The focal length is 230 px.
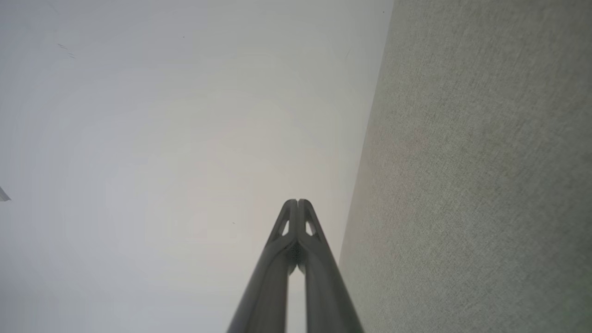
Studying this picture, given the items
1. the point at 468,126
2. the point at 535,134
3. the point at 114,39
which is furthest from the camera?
the point at 114,39

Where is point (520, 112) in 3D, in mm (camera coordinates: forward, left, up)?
(125, -130, 31)

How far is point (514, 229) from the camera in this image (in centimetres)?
13.1

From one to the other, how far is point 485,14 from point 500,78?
48mm

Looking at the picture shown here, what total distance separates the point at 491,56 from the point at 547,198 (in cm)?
9.4

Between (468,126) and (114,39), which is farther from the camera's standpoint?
(114,39)

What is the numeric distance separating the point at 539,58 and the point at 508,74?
0.72 inches

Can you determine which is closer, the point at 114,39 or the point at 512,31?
the point at 512,31

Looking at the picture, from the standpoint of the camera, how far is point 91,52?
16.45 inches

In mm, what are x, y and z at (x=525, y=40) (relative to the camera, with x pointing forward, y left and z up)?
(119, -130, 71)

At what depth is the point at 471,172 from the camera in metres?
0.16

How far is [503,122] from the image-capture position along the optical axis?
0.14m

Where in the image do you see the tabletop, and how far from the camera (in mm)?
(486, 162), 149 mm

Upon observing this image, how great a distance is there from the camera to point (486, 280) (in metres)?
0.15

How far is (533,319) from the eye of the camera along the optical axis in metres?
0.12

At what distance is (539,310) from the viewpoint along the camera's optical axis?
116 mm

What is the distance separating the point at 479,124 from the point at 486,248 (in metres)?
0.09

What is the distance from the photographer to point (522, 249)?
126 millimetres
